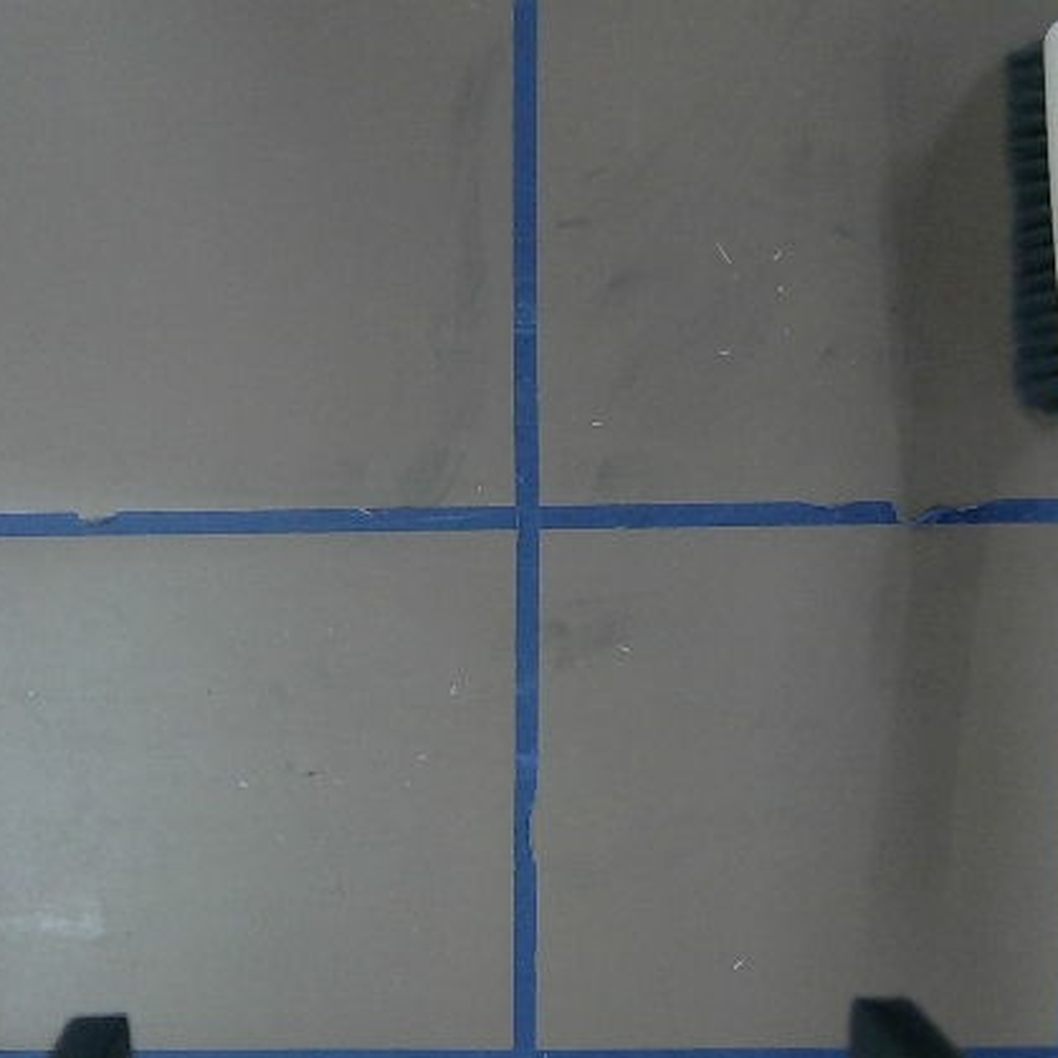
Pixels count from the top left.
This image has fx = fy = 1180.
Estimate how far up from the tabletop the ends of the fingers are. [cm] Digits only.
33.8

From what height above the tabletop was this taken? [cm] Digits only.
49.1

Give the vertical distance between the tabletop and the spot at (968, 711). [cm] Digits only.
0.0

